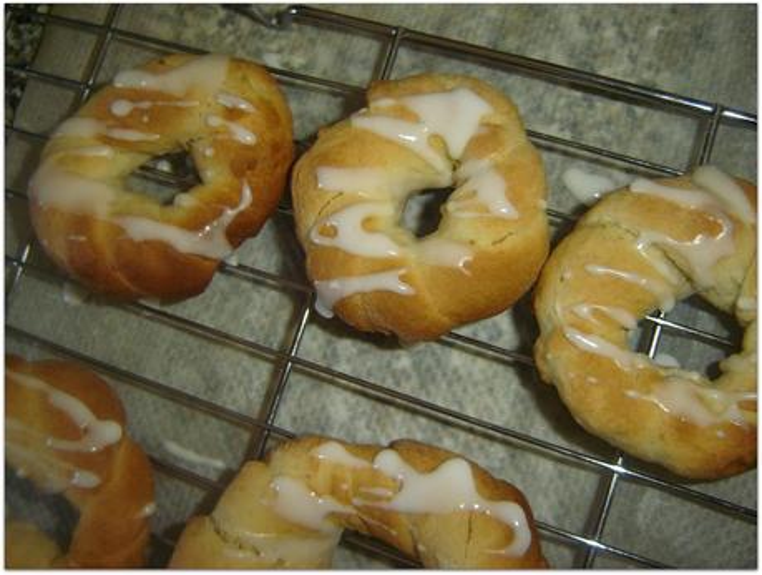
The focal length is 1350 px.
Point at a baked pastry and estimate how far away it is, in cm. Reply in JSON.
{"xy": [366, 504], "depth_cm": 34.5}
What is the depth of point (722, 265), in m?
0.336
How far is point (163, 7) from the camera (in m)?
0.413
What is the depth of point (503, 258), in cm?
33.9
